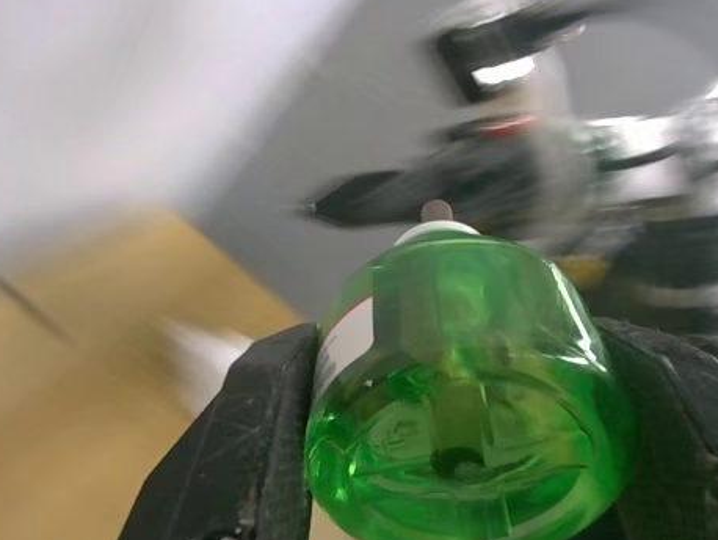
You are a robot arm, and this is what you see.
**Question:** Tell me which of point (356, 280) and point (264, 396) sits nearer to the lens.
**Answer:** Point (264, 396) is closer to the camera.

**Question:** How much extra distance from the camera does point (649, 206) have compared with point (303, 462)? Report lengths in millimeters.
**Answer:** 228mm.

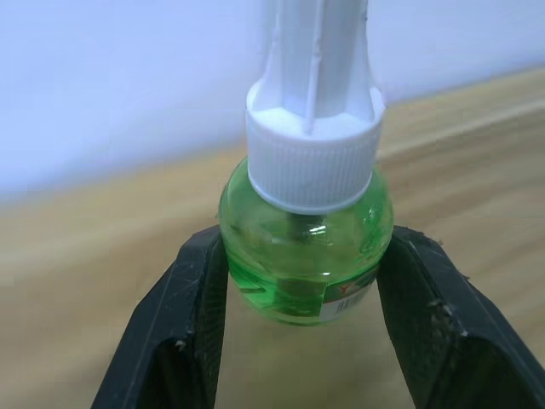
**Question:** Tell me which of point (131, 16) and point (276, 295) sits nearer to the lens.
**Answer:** Point (276, 295) is closer to the camera.

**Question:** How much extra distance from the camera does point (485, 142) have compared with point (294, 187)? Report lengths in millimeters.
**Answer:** 160mm.

